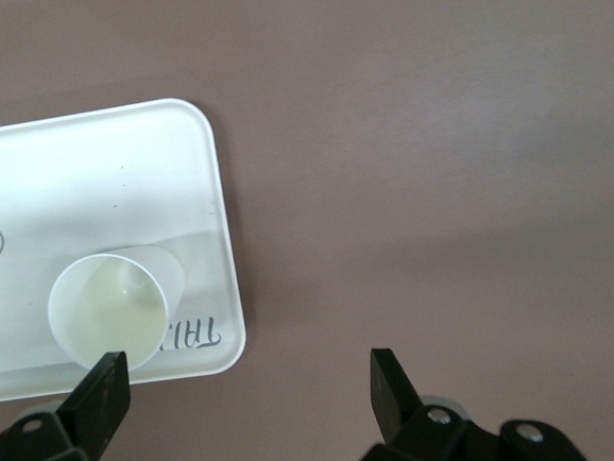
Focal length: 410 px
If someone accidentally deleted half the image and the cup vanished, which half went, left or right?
Left.
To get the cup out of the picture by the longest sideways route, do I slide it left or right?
Right.
